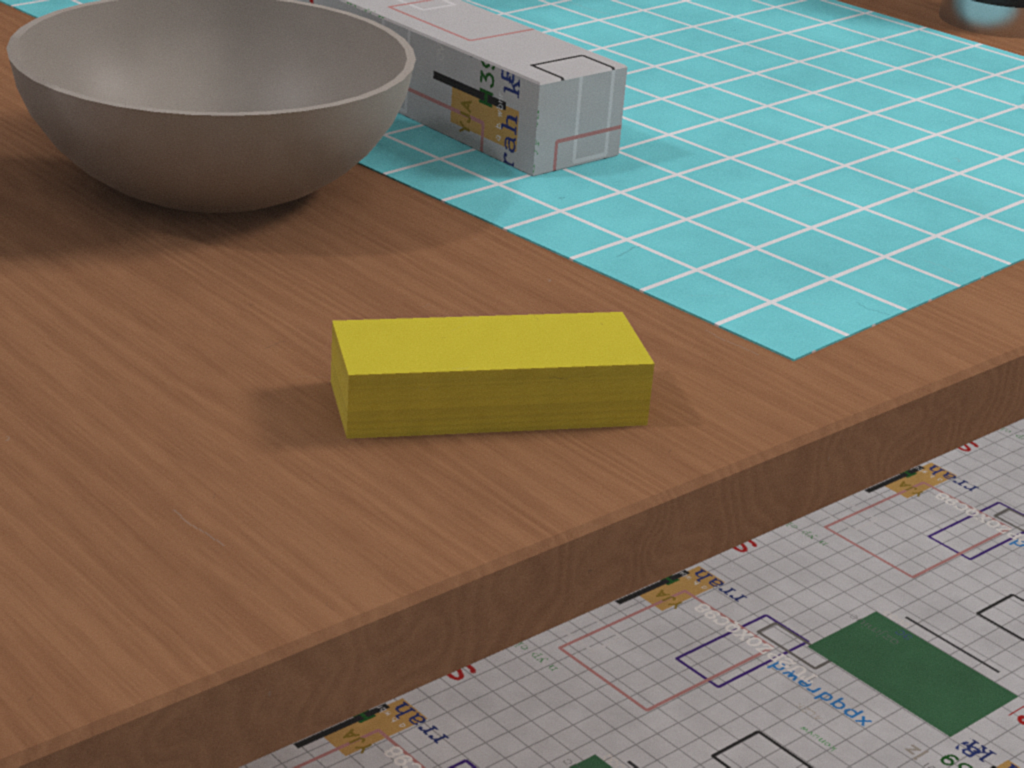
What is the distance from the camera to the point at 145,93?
0.695 meters

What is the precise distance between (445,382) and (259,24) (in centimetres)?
25.7

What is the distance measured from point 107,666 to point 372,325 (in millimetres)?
150

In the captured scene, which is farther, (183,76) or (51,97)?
(183,76)

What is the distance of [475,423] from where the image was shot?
51.2cm

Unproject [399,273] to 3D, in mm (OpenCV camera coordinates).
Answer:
(-37, -36, 606)

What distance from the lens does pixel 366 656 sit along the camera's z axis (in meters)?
0.436

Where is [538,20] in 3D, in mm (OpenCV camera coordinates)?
(12, -171, 875)

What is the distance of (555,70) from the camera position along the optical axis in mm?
688

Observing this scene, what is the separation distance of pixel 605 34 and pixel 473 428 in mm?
395

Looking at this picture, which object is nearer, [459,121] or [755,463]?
[755,463]

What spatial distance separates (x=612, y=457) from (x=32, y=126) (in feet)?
1.020

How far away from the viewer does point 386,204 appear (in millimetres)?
659

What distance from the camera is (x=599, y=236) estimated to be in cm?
64.4

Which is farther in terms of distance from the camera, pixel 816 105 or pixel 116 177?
pixel 816 105

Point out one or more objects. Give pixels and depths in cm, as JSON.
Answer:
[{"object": "box", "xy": [503, 84], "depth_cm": 68.9}]

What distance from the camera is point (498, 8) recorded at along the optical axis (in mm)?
889

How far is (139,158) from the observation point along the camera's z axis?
598mm
